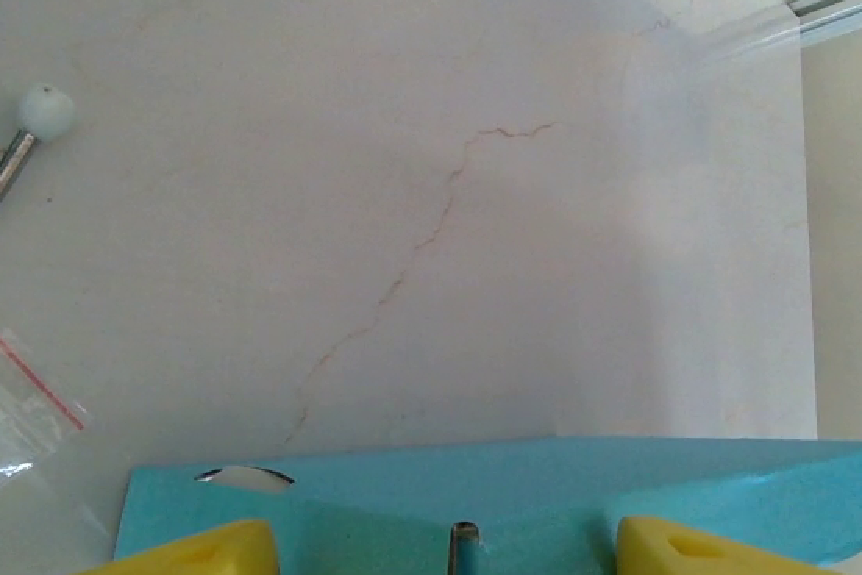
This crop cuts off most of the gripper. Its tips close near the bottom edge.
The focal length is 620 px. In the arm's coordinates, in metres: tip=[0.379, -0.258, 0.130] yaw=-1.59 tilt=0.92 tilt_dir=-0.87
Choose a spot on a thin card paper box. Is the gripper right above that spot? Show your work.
Thin card paper box: pixel (450, 569)
Going straight down, the gripper lands at: (442, 551)
Error right in the image ≈ -0.014 m
Error up in the image ≈ 0.003 m
Image right, in the arm's axes = (cos(yaw), sin(yaw)) = (cos(-1.59), sin(-1.59)) = (-0.019, -1.000)
Image up, in the arm's axes = (-sin(yaw), cos(yaw)) = (1.000, -0.019)
Move = error right × image right + error up × image up = -0.014 × (-0.019, -1.000) + 0.003 × (1.000, -0.019) = (0.003, 0.014) m
Target = tip + move = (0.379, -0.258) + (0.003, 0.014) = (0.382, -0.244) m
Length of the move = √(0.003² + 0.014²) = 0.014 m
Lined up (within 0.02 m)? 0.014 < 0.02, so yes
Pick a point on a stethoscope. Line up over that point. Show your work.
Stethoscope: pixel (44, 108)
Going straight down, the gripper lands at: (442, 551)
Error right in the image ≈ -0.039 m
Error up in the image ≈ 0.091 m
Image right, in the arm's axes = (cos(yaw), sin(yaw)) = (cos(-1.59), sin(-1.59)) = (-0.019, -1.000)
Image up, in the arm's axes = (-sin(yaw), cos(yaw)) = (1.000, -0.019)
Move = error right × image right + error up × image up = -0.039 × (-0.019, -1.000) + 0.091 × (1.000, -0.019) = (0.092, 0.037) m
Target = tip + move = (0.379, -0.258) + (0.092, 0.037) = (0.471, -0.221) m
Length of the move = √(0.092² + 0.037²) = 0.099 m
Lined up before moving (within 0.02 m)? 0.099 ≥ 0.02, so no
